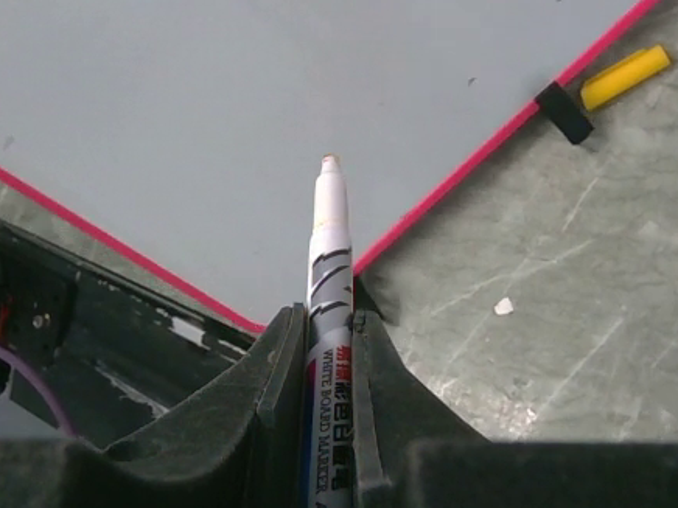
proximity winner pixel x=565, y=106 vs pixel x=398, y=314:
pixel x=565, y=106
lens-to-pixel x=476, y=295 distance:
360 mm
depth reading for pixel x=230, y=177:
348 mm
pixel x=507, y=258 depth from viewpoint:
351 mm
